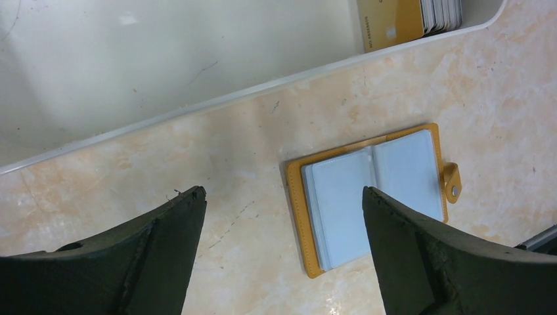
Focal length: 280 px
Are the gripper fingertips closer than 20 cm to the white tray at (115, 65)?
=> Yes.
